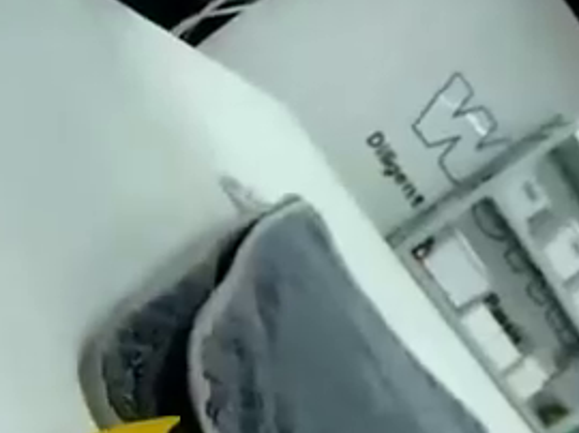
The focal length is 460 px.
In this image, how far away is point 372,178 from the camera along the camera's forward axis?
2795mm

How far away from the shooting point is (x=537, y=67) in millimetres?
2512

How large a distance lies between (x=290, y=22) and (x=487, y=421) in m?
2.56

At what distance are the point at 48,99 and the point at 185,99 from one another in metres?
0.21

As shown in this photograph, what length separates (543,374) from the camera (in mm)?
2402

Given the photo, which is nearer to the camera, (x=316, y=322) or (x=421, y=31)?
(x=316, y=322)

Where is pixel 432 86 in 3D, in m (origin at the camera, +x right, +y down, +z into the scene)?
(0.854, -0.815, 2.648)

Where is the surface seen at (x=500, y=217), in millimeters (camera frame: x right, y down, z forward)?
(1331, 4, 2666)

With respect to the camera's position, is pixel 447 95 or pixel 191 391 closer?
pixel 191 391

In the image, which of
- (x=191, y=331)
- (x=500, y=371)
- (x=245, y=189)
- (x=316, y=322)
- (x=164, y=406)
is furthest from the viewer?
(x=500, y=371)

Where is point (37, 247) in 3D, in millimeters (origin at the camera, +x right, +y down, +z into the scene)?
(-92, 10, 144)

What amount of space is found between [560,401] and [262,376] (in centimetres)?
345.9

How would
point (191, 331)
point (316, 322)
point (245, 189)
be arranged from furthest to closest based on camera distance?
point (245, 189) > point (316, 322) > point (191, 331)

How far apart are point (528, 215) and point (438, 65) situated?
3.602ft

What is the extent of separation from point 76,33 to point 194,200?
141mm

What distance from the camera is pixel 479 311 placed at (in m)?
2.42

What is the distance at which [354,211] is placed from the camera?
40.63 inches

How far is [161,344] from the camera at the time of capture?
147 millimetres

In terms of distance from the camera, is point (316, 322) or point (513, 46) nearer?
point (316, 322)

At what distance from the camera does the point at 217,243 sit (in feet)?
0.84

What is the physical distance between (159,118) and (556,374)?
3325 mm

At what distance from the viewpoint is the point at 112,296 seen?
0.545 ft

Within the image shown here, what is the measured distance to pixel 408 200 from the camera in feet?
9.11
